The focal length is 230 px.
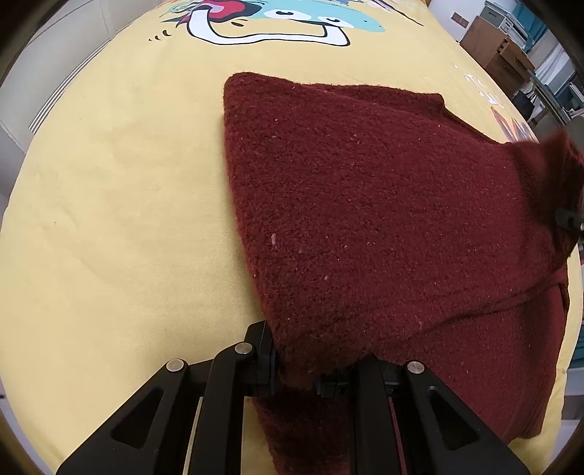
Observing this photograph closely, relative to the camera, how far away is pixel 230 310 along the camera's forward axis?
0.369 ft

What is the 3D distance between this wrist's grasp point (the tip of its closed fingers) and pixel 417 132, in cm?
16.4

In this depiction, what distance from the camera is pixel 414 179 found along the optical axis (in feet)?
0.44

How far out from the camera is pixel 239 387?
0.205 ft

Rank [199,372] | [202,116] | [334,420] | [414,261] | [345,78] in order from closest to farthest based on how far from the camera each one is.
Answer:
[199,372]
[334,420]
[414,261]
[202,116]
[345,78]

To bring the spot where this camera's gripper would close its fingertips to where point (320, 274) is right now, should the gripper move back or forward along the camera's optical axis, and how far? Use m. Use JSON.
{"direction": "back", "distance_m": 0.029}

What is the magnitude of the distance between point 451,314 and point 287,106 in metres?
0.17

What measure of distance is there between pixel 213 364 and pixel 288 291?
0.04m

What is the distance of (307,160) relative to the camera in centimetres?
12.3

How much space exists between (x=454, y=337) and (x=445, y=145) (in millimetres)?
155

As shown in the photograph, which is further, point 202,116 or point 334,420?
point 202,116

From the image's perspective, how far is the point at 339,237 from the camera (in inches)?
4.38

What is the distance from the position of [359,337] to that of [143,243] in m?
0.13

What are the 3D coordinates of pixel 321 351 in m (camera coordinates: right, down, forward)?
(0.011, 0.045, 0.089)

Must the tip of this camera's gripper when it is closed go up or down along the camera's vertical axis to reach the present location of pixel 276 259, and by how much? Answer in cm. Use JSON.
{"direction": "up", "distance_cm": 2.9}

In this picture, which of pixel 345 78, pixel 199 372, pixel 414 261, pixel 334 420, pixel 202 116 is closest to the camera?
pixel 199 372

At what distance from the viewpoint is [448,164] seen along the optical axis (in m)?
0.14

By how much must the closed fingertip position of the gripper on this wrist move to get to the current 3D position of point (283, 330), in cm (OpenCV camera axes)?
(-0.5, 0.0, -4.0)

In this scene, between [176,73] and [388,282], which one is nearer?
[388,282]

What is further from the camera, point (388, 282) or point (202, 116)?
point (202, 116)

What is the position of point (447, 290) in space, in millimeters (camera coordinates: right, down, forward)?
(95, 27, 116)

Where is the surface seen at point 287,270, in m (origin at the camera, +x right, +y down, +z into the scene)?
(-0.003, 0.011, 0.100)

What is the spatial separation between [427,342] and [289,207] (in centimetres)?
11.3

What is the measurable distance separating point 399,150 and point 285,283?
121 millimetres

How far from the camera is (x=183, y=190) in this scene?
0.13 meters

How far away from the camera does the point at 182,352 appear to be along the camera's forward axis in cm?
10.2

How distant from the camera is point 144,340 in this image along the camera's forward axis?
0.10m
